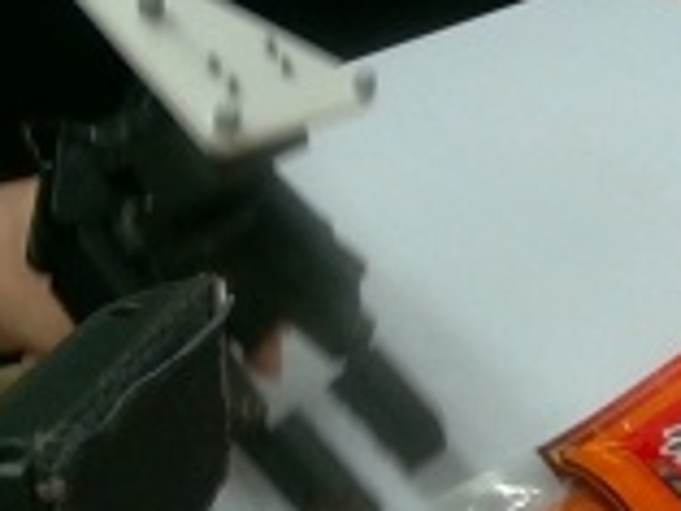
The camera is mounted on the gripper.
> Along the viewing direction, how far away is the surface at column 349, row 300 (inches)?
Around 11.7in.
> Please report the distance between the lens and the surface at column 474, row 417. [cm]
Around 36.4cm.
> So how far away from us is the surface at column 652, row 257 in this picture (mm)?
Around 426mm.
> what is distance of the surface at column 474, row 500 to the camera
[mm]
Around 329mm.
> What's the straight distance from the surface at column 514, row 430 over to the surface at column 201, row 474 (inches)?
Around 10.9in.
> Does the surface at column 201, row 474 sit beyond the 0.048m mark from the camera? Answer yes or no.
Yes.
